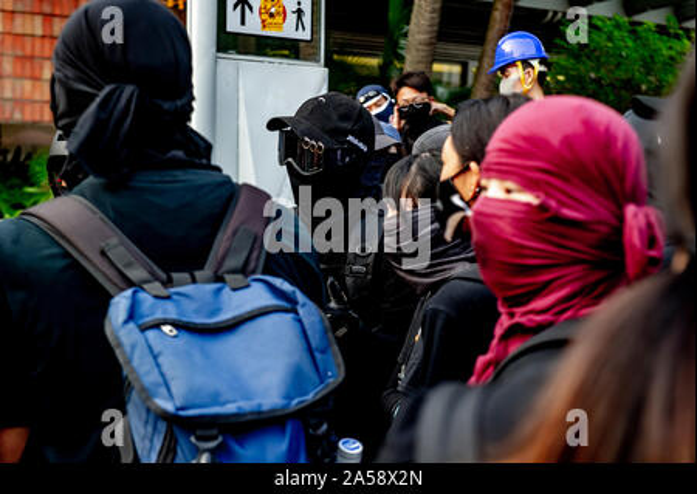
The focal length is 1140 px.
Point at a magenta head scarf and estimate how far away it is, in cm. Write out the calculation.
Pixel: (566, 220)
Endpoints: (488, 378), (593, 102)
Size in pixels = sqrt((593 - 488)^2 + (378 - 102)^2) = 295 px
True size: about 40.7 cm
Depth = focal length * true size / size in pixels = 1140 * 40.7 / 295 = 157.3 cm
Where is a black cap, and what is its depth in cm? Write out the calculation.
Pixel: (330, 123)
Endpoints: (270, 120), (374, 127)
Size in pixels = sqrt((374 - 270)^2 + (127 - 120)^2) = 104 px
True size: about 21.5 cm
Depth = focal length * true size / size in pixels = 1140 * 21.5 / 104 = 235.7 cm
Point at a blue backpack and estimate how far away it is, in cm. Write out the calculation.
Pixel: (208, 344)
Endpoints: (68, 198), (322, 459)
Size in pixels = sqrt((322 - 68)^2 + (459 - 198)^2) = 364 px
True size: about 51.0 cm
Depth = focal length * true size / size in pixels = 1140 * 51.0 / 364 = 159.7 cm
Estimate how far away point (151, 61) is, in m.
1.666
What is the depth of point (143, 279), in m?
1.614
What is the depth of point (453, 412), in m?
1.376
